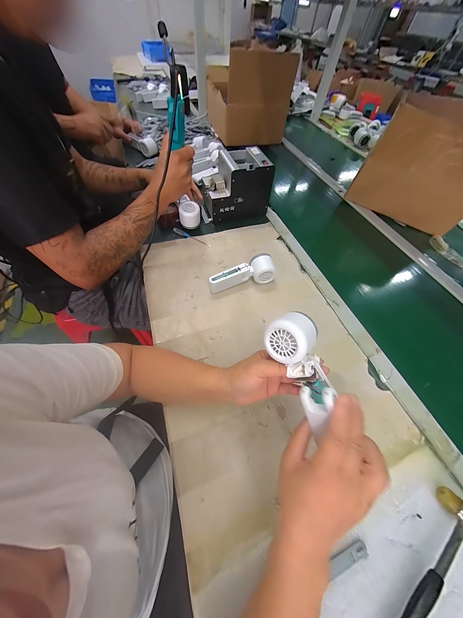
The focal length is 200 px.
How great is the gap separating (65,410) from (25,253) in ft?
1.572

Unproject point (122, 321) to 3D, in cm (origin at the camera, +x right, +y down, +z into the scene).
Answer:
(-36.0, 4.0, 64.8)

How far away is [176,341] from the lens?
1.332 ft

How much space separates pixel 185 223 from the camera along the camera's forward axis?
0.558 meters

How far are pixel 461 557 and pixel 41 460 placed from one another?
511mm

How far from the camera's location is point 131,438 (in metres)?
0.356

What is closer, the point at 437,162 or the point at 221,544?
the point at 221,544

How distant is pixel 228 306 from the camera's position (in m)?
0.455

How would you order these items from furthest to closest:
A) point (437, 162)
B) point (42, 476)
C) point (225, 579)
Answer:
point (437, 162) → point (225, 579) → point (42, 476)

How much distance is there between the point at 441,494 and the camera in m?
0.280

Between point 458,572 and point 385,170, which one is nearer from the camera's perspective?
point 458,572

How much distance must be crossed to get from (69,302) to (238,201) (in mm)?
579

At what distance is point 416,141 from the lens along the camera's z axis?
0.525m

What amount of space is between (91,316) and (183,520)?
57.4 cm

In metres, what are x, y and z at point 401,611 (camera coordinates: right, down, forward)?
(0.195, 0.346, 0.226)

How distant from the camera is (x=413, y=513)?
0.917 ft

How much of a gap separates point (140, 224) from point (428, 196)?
827 millimetres

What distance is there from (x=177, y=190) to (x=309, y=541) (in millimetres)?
620

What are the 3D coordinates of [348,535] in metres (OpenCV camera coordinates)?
(0.158, 0.305, 0.265)

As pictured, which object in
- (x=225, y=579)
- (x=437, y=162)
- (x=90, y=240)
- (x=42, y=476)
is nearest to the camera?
(x=42, y=476)

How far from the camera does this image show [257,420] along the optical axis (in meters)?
0.335

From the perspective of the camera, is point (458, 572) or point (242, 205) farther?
point (242, 205)

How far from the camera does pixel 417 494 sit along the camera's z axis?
28.8cm
